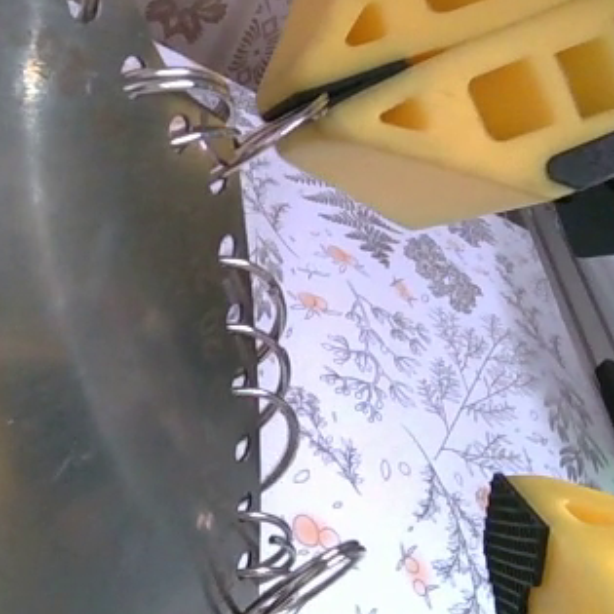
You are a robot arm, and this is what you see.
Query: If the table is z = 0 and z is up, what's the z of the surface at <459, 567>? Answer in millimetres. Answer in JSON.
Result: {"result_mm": 0}
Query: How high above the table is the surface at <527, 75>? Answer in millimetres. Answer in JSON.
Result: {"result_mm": 200}
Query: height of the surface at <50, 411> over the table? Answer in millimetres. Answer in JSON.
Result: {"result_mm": 162}
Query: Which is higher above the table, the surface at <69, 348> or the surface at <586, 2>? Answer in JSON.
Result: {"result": "surface at <586, 2>"}
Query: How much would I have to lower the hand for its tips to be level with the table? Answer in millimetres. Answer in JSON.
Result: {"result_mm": 149}
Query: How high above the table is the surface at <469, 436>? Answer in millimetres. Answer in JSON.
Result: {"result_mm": 0}
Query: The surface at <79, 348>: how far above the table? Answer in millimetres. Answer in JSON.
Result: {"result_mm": 164}
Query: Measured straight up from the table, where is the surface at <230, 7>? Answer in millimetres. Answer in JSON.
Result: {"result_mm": 28}
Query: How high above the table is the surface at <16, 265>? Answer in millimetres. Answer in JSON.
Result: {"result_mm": 172}
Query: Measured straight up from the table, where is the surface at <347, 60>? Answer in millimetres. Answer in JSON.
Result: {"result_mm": 191}
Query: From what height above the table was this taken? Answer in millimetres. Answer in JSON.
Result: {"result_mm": 222}
